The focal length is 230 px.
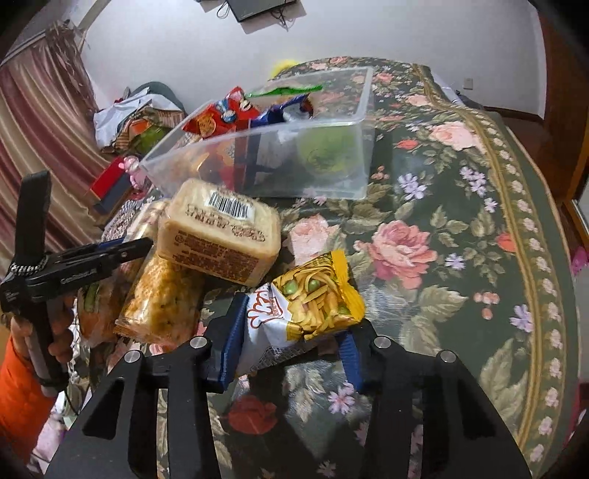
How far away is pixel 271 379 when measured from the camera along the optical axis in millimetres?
112

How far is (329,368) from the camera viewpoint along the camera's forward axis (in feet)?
0.353

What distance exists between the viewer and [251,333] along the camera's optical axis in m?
0.094

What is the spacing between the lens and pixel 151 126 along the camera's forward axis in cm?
128.2

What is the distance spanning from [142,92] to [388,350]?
2.072m

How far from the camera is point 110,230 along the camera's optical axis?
2.477ft

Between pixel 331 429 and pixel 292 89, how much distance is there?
27.1 centimetres

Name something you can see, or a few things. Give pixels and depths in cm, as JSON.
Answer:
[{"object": "orange puffed-rice pack", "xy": [162, 299], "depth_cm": 12.7}, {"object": "floral cloth", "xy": [442, 240], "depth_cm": 13.0}, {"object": "square cracker pack", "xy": [221, 236], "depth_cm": 12.6}]

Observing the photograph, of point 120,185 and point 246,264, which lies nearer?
point 246,264

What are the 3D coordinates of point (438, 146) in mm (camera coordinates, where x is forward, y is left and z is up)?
(161, -138, 90)

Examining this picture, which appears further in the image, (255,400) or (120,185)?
(120,185)

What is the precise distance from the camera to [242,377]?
0.116 m

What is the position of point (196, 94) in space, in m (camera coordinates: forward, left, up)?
(1.377, 0.705, 1.165)

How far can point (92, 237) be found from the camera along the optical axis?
131.9 centimetres

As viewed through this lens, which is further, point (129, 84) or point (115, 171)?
point (129, 84)

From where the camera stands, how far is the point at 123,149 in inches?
48.37

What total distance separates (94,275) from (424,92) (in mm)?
615

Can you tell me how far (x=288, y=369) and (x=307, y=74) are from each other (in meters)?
0.296
